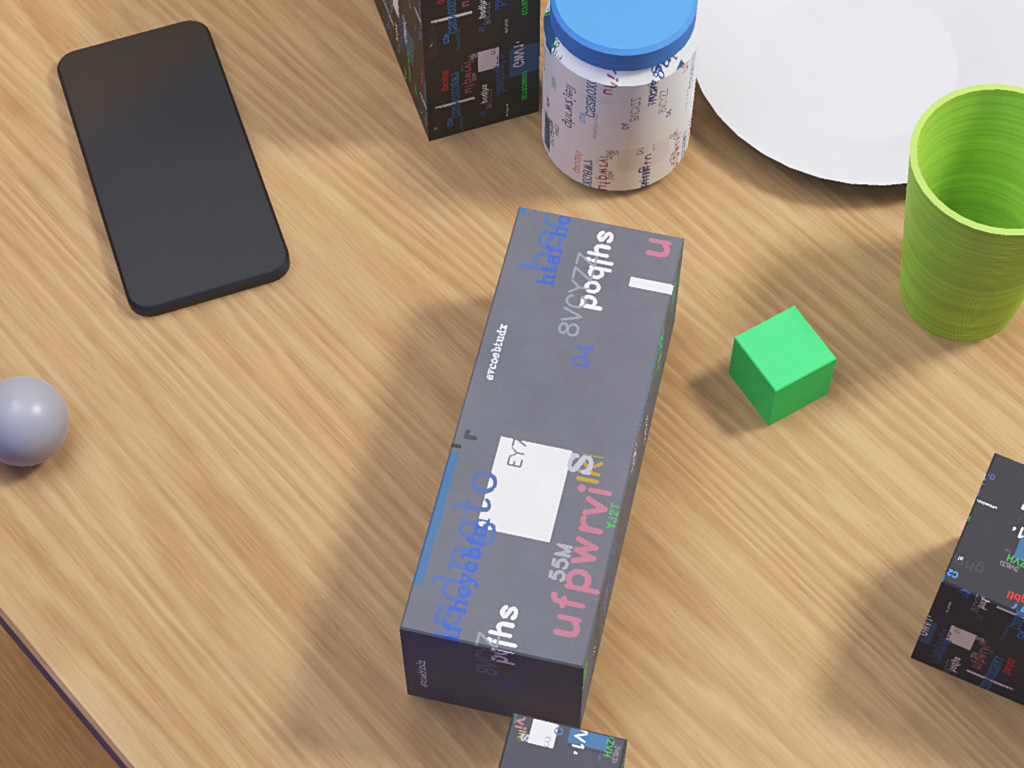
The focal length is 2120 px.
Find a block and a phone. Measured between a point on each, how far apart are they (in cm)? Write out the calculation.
Block: at (781, 365), depth ≈ 92.8 cm
Phone: at (172, 169), depth ≈ 101.1 cm
Offset across the image ≈ 29.6 cm
Depth offset = 101.1 - 92.8 = 8.3 cm
Distance = √(offset across the image² + depth offset²) = √(29.6² + 8.3²) = 30.7 cm
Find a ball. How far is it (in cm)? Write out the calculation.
Position in the image: (31, 421)
Edge pixels: (35, 377), (35, 464)
Apparent size = 464 - 377 = 87 px
Actual size ≈ 3.8 cm
Depth = focal length × actual size / apparent size = 2120 × 3.8 / 87 = 92.6 cm
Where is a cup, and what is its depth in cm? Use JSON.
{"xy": [981, 185], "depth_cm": 96.1}
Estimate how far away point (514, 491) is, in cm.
85.5
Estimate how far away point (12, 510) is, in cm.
93.0
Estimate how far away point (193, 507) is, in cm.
93.0
